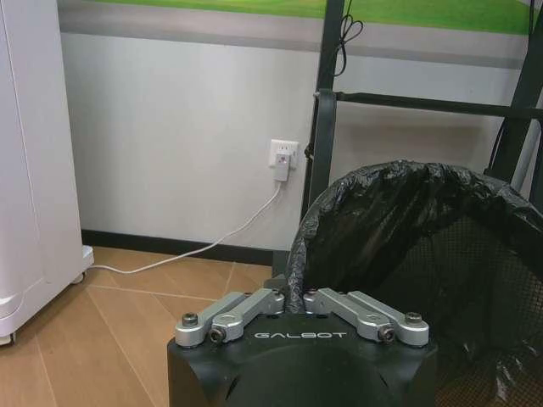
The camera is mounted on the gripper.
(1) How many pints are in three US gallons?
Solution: There are 24 US pints in three US gallons.
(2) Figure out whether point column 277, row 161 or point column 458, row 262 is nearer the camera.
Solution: Point column 458, row 262.
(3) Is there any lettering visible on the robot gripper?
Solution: Yes, it reads GALBOT.
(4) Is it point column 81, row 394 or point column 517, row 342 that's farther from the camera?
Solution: Point column 81, row 394.
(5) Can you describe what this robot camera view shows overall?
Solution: A dark gripper with silver finger linkages is at the bottom of an indoor view with a tan tiled floor and a pale wall. A mesh bin with a dark plastic liner stands on the right in front of a dark metal frame. On the left is part of a white cabinet-like object on casters, with a white cord running between it and the wall.
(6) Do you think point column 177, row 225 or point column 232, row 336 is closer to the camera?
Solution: Point column 232, row 336.
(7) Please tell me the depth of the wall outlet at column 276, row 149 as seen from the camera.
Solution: 104.8 cm.
